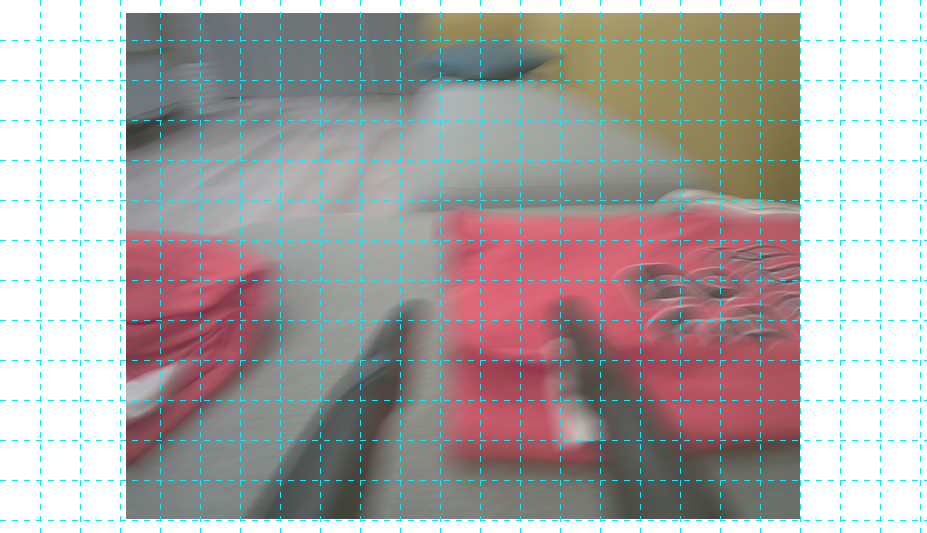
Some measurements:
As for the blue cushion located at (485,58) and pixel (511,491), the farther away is the blue cushion located at (485,58).
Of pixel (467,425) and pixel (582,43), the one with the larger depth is pixel (582,43).
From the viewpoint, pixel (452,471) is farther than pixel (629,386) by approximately 0.09 meters.
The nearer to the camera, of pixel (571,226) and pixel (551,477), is pixel (551,477).
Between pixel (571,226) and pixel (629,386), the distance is 0.27 meters.
